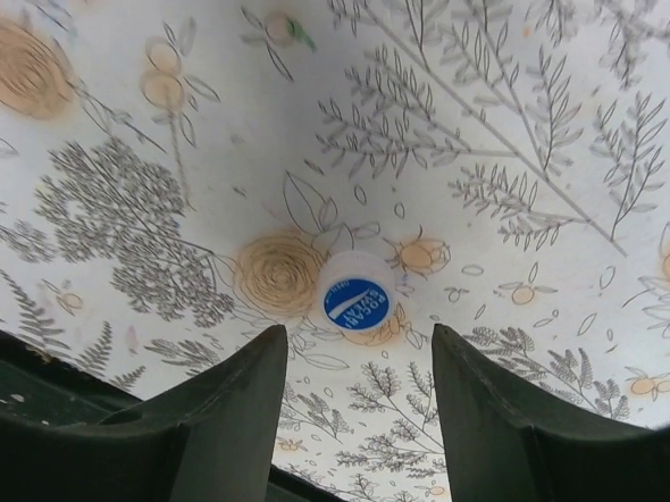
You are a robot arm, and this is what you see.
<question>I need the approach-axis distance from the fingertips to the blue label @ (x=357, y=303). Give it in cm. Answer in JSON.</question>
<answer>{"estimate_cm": 1.9}</answer>
